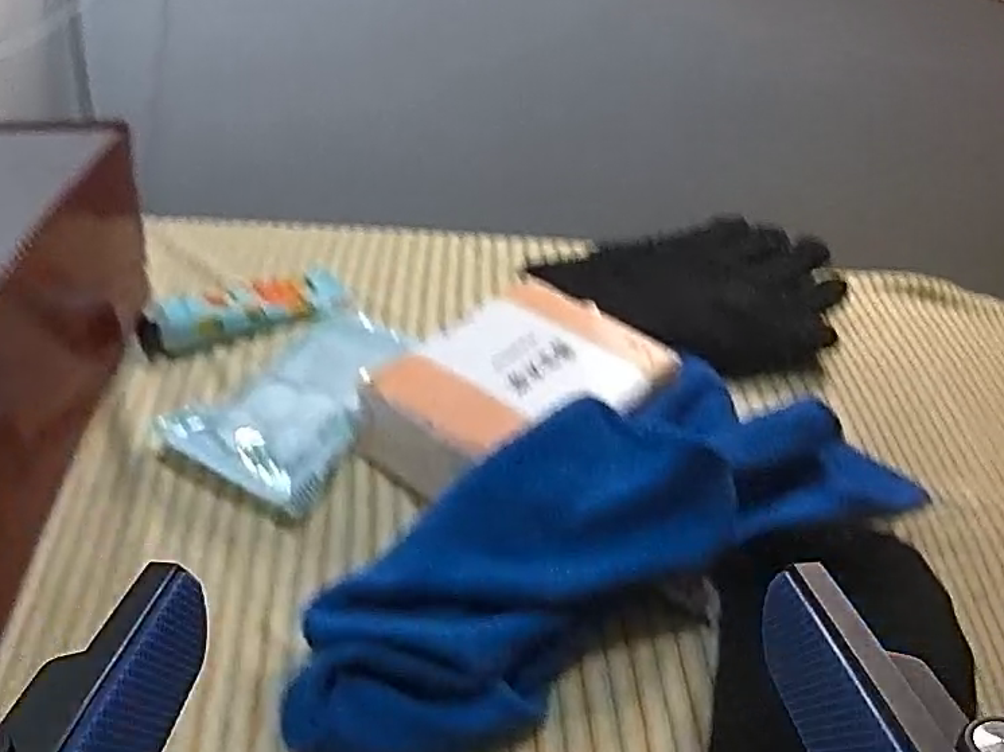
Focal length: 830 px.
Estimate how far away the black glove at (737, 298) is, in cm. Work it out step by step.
Actual span ≈ 14.7 cm
Opposite edges: (575, 255), (835, 325)
Span in pixels = √((835 − 575)² + (325 − 255)²) = 269 px
Depth = focal length × actual span / span in pixels = 830 × 14.7 / 269 = 45.4 cm
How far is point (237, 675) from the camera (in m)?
0.247
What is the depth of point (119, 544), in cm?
28.1
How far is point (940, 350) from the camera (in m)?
0.469
